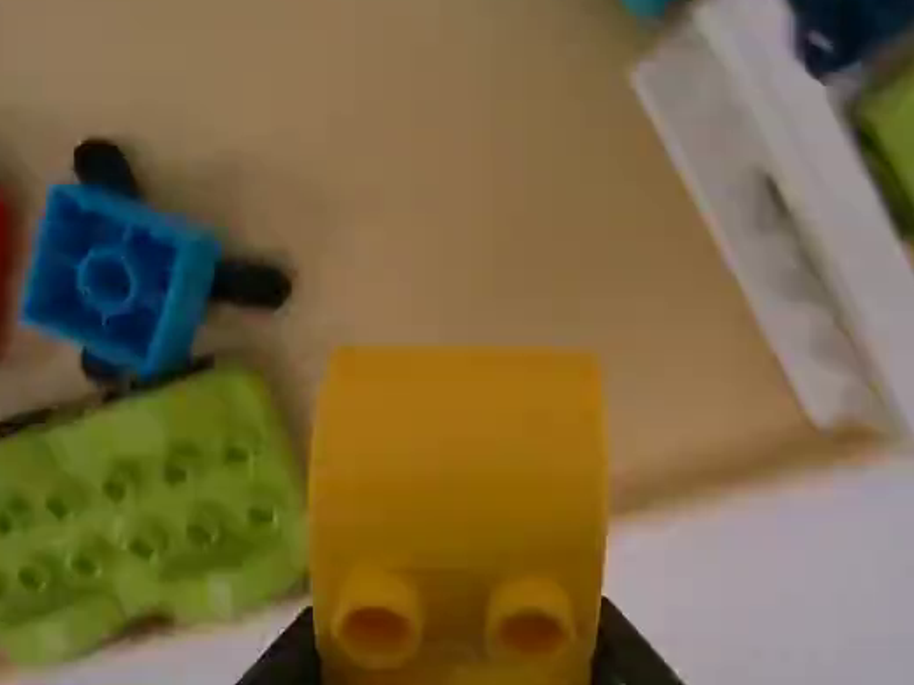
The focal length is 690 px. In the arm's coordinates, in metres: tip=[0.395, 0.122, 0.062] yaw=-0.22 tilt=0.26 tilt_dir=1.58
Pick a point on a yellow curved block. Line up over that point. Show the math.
Yellow curved block: pixel (461, 464)
Going straight down, the gripper lands at: (457, 636)
Error right in the image: about 0.001 m
Error up in the image: about 0.031 m
Image right, in the arm's axes = (cos(yaw), sin(yaw)) = (cos(-0.22), sin(-0.22)) = (0.976, -0.218)
Image up, in the arm's axes = (-sin(yaw), cos(yaw)) = (0.218, 0.976)
Move = error right * image right + error up * image up = 0.001 * (0.976, -0.218) + 0.031 * (0.218, 0.976) = (0.008, 0.030) m
New position = tip + move = (0.395, 0.122) + (0.008, 0.030) = (0.403, 0.152) m
Length of the move = sqrt(0.008^2 + 0.030^2) = 0.031 m
Lined up already (within 0.02 m)? 0.031 >= 0.02, so no
